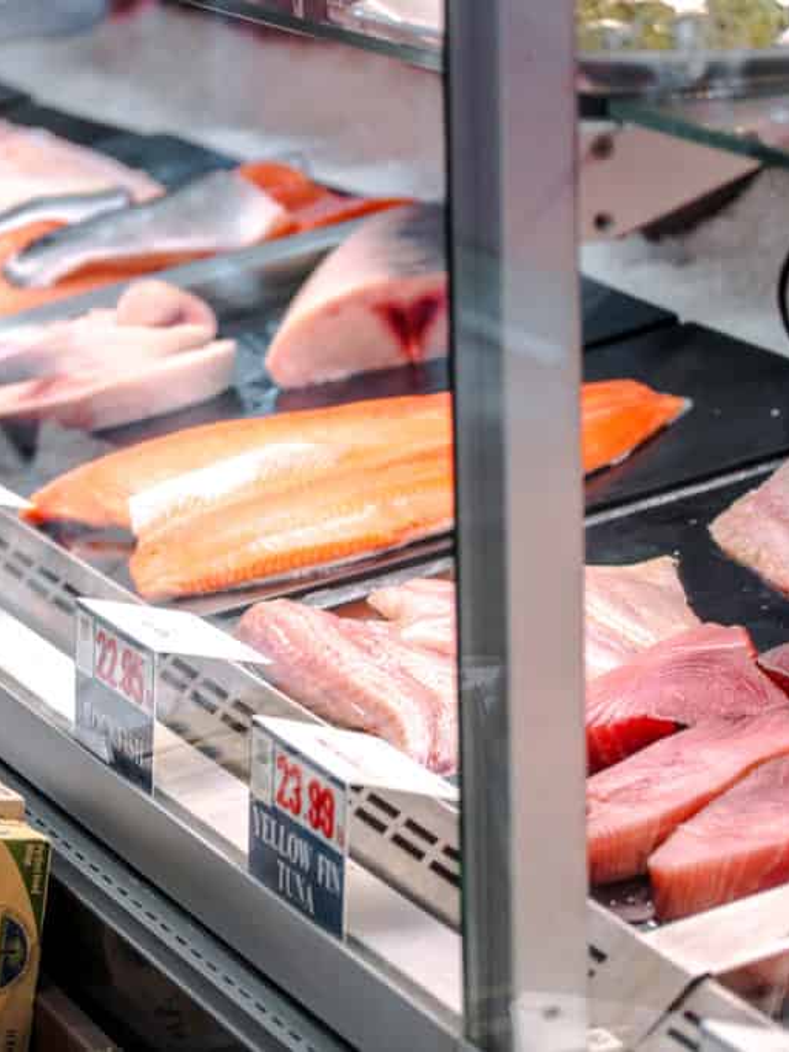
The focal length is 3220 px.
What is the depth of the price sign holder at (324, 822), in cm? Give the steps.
Edges: (337, 728), (337, 934)
Actual size: about 12.2 cm
Size in the image = 934 - 728 = 206 px
Depth = focal length * actual size / size in the image = 3220 * 12.2 / 206 = 190.7 cm
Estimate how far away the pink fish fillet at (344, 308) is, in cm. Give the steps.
Edges: (438, 207), (278, 386)
Actual size: about 19.1 cm
Size in the image = sqrt((438 - 278)^2 + (386 - 207)^2) = 240 px
Depth = focal length * actual size / size in the image = 3220 * 19.1 / 240 = 256.3 cm
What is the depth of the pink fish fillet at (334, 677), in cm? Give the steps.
Edges: (238, 621), (457, 728)
Actual size: about 15.5 cm
Size in the image = sqrt((457 - 238)^2 + (728 - 621)^2) = 244 px
Depth = focal length * actual size / size in the image = 3220 * 15.5 / 244 = 204.5 cm
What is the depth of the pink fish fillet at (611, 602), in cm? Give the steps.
Edges: (374, 613), (682, 586)
Actual size: about 20.5 cm
Size in the image = sqrt((682 - 374)^2 + (613 - 586)^2) = 309 px
Depth = focal length * actual size / size in the image = 3220 * 20.5 / 309 = 213.6 cm
